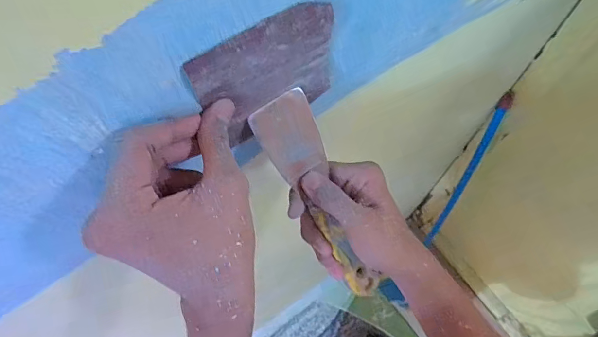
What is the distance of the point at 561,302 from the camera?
1142 millimetres

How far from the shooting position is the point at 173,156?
0.759 ft

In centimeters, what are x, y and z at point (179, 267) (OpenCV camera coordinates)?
(-6.7, 5.5, 20.6)

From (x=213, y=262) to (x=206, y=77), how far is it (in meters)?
0.105

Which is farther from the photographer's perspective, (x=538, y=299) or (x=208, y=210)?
(x=538, y=299)

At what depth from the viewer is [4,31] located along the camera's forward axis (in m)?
0.504

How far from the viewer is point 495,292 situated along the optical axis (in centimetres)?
136.3

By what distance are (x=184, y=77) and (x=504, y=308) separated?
60.29 inches

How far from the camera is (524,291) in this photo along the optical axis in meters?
1.241

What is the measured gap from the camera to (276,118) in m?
0.281

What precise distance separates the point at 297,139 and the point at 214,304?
135 mm

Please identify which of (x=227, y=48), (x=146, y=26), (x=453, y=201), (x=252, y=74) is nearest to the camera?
(x=146, y=26)

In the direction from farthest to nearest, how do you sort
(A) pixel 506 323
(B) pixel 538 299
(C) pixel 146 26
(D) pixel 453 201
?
(A) pixel 506 323 → (B) pixel 538 299 → (D) pixel 453 201 → (C) pixel 146 26

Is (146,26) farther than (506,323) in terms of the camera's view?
No

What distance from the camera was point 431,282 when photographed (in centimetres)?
31.1

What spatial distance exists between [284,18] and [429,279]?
0.764 feet

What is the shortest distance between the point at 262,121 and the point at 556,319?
134.8 centimetres

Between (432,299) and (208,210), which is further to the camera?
(432,299)

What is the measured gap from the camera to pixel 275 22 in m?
0.216

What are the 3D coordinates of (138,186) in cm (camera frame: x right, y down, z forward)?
(-8.2, 0.9, 19.0)

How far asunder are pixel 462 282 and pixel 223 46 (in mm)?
1500

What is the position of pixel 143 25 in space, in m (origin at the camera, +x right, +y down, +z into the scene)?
(-0.070, -0.064, 0.170)

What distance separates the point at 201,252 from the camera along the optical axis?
0.674 ft
